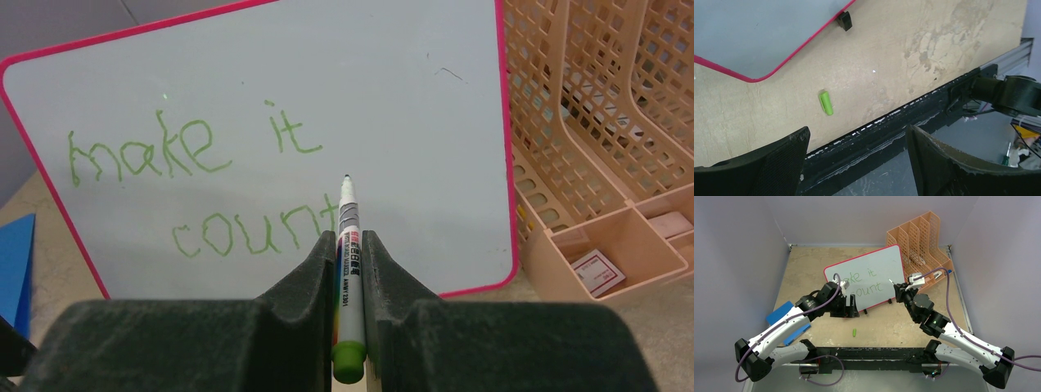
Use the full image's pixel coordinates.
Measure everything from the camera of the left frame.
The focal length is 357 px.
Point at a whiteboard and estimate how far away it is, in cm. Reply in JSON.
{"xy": [393, 106], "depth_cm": 30.0}
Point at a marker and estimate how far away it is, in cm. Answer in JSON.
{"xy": [347, 262], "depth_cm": 12.1}
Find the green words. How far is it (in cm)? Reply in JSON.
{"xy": [197, 153], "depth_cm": 31.6}
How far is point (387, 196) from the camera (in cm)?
32.7
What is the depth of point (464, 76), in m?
0.29
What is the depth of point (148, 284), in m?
0.36
